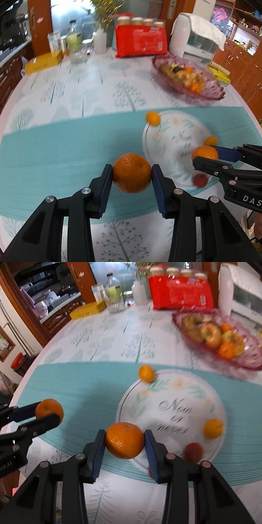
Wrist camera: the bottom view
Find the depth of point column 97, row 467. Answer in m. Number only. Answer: 0.072
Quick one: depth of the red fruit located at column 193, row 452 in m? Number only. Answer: 0.139
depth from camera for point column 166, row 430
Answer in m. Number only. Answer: 0.188
